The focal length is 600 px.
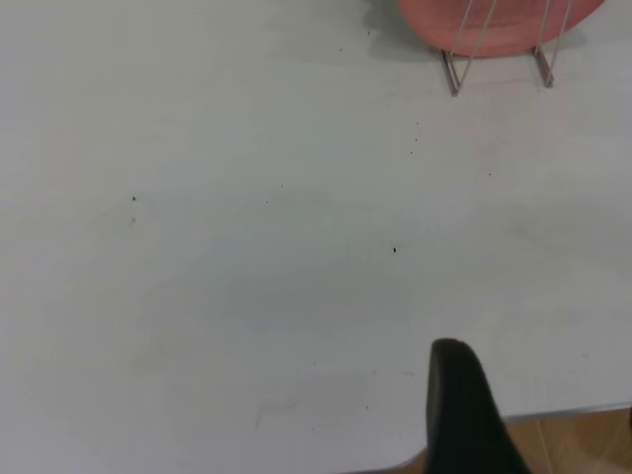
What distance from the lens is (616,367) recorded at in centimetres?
41.9

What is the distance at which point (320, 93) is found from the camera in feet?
1.782

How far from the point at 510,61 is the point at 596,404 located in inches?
12.23

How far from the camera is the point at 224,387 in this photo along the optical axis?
0.420 meters

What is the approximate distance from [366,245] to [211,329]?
0.133m

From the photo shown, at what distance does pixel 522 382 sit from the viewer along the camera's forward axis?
415 mm

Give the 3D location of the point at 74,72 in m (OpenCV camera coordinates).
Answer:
(-0.228, -0.158, 0.560)

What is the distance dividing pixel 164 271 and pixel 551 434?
29.9 cm

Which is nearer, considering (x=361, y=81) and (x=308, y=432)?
(x=308, y=432)

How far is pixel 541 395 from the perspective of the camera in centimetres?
41.1

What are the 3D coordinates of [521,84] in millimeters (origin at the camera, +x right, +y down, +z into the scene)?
(177, -142, 542)

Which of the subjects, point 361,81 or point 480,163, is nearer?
point 480,163

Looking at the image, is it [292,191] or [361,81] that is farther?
[361,81]

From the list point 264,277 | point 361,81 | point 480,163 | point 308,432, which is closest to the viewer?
point 308,432

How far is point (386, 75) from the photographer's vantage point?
0.550m

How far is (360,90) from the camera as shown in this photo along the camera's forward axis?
54.3 cm

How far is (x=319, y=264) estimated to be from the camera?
46.3cm

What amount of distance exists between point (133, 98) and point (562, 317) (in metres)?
0.402

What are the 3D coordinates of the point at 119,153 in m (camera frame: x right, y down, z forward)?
(-0.172, -0.077, 0.517)

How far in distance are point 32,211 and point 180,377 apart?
0.192 meters

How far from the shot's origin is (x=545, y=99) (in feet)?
1.750

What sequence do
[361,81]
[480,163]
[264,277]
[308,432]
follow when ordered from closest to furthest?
[308,432] → [264,277] → [480,163] → [361,81]

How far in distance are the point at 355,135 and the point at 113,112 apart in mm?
216
